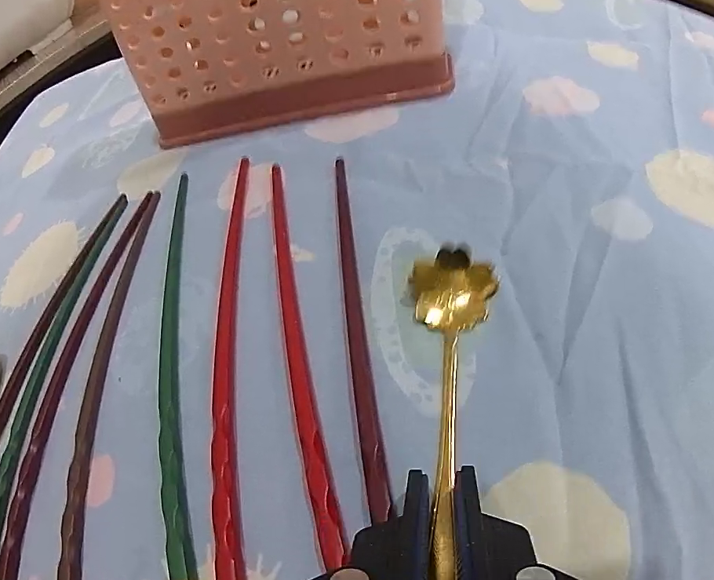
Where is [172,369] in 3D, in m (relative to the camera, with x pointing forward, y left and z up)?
(0.163, 0.066, -0.026)

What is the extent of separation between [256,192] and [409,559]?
0.585 feet

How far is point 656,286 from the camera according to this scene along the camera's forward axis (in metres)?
0.14

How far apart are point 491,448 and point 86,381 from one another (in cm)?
15.5

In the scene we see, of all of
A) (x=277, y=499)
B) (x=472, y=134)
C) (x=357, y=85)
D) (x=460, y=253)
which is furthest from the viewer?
(x=357, y=85)

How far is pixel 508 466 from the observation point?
0.12 meters

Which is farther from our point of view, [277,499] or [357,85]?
[357,85]

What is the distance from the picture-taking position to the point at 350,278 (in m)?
0.17

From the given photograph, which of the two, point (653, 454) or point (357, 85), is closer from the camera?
point (653, 454)

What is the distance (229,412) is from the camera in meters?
0.15

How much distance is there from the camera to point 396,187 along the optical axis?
0.657 ft

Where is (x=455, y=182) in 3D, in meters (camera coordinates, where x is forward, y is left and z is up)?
(0.194, -0.039, 0.045)

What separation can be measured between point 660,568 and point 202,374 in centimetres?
15.2

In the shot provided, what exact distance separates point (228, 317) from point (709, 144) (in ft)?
0.74

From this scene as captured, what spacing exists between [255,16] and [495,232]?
165 mm

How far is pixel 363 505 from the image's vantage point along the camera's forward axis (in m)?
0.12

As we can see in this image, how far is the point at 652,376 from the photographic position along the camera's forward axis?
121 millimetres

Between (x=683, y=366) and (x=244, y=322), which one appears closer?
(x=683, y=366)

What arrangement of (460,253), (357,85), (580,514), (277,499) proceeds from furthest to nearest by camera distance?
(357,85) > (460,253) > (277,499) > (580,514)

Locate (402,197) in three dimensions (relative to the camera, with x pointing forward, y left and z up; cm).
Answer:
(19.5, -1.8, 3.8)

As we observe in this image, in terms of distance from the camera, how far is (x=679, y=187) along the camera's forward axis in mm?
166

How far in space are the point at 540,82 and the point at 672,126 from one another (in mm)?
77

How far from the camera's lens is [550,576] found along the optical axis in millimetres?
67
